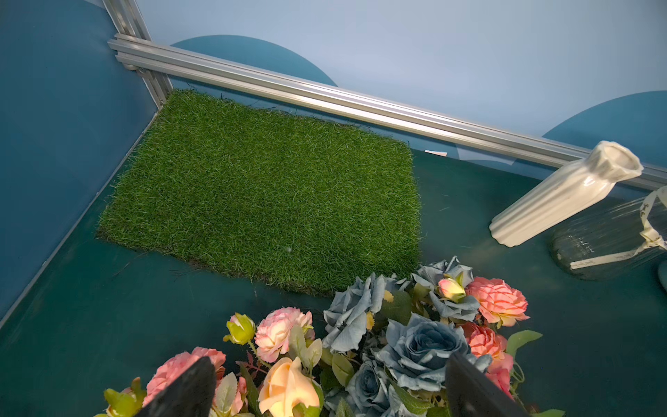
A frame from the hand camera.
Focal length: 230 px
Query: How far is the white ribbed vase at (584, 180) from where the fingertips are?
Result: About 0.38 m from the white ribbed vase at (584, 180).
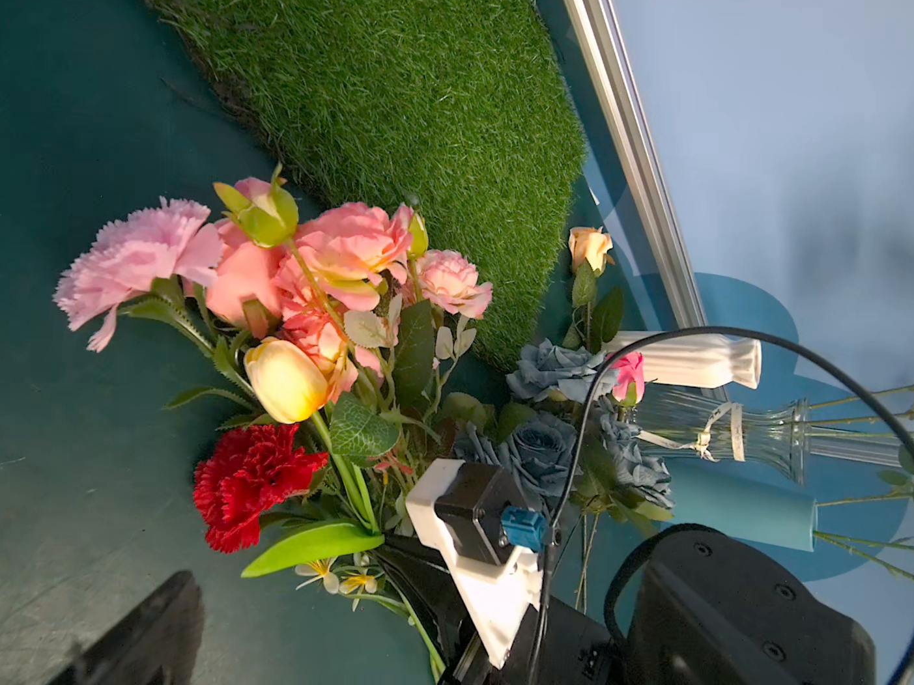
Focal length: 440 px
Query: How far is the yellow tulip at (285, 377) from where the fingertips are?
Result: About 0.11 m from the yellow tulip at (285, 377).
